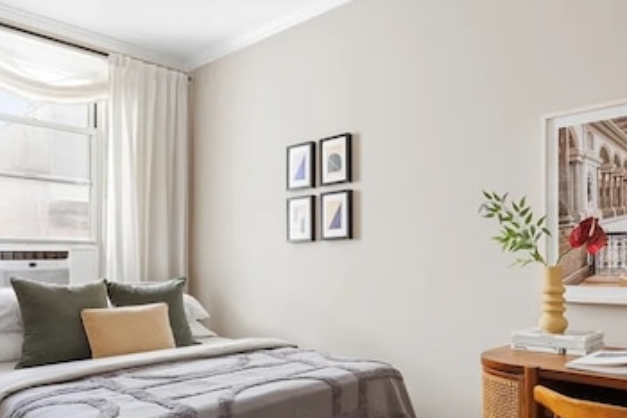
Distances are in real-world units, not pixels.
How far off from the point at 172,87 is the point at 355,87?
167 cm

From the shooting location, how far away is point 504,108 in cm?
246

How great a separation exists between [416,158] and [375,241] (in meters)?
0.49

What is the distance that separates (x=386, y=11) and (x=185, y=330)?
1.99 meters

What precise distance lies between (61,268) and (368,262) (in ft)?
6.78

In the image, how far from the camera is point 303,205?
3.37m

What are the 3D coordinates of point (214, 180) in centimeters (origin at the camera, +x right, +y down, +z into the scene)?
(-68, -18, 413)

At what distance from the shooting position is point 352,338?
3048 millimetres

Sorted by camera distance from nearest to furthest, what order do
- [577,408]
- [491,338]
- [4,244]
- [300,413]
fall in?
[577,408] → [300,413] → [491,338] → [4,244]

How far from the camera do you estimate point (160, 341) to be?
9.23 ft

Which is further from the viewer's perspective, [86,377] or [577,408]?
[86,377]

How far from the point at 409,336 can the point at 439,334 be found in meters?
0.19

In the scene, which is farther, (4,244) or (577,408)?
(4,244)

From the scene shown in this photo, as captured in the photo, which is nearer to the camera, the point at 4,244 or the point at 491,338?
the point at 491,338

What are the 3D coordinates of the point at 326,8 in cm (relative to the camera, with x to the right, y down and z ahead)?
(9, -112, 336)

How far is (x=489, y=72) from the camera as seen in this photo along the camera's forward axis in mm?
2532

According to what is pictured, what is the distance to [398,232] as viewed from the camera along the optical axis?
9.35 feet

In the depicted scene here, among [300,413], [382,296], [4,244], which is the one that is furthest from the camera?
[4,244]

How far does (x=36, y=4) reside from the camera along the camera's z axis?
3597 millimetres

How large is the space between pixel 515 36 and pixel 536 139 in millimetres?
464

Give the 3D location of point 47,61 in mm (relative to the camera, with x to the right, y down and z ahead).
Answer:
(-1653, -900, 3882)

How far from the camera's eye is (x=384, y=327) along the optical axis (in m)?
2.88

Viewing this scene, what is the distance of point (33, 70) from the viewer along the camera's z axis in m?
3.83
